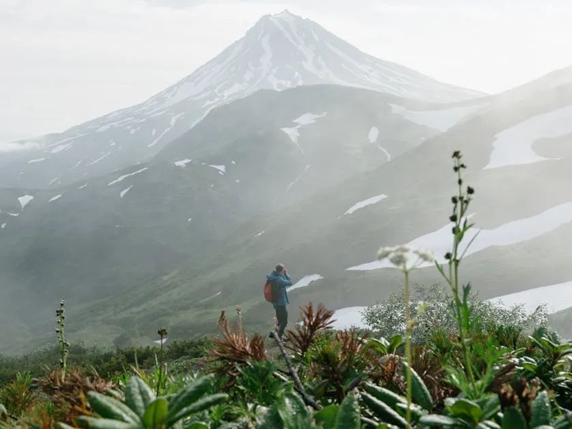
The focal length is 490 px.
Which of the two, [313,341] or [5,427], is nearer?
[5,427]

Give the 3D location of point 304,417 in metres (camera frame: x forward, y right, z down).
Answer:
(1.44, 0.06, 0.60)

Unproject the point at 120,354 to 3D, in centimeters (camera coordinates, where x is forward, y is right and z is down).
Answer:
(1529, -521, 443)

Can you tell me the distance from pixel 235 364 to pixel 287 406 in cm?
64

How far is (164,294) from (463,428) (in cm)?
6956

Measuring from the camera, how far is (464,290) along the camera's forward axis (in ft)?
5.12

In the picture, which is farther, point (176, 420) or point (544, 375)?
point (544, 375)

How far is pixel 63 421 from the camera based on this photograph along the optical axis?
5.34 ft

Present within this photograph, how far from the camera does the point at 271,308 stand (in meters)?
40.0

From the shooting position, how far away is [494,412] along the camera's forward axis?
137 cm

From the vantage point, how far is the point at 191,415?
1.65 metres

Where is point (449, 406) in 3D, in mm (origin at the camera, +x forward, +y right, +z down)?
(1379, 458, 540)

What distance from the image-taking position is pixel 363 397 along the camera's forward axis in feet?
5.13

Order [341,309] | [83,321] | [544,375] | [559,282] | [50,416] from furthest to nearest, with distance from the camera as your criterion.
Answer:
[83,321] → [341,309] → [559,282] → [544,375] → [50,416]

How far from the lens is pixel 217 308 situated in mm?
51776

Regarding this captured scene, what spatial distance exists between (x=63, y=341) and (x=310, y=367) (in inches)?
50.5

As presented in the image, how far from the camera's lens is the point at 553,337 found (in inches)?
101

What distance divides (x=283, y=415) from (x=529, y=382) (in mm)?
926

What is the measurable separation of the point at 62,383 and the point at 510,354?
2003mm

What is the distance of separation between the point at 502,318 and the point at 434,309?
72.3 inches

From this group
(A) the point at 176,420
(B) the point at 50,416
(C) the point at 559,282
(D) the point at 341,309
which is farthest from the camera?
(D) the point at 341,309

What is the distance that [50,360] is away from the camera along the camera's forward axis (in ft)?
75.7

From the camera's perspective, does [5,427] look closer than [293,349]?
Yes
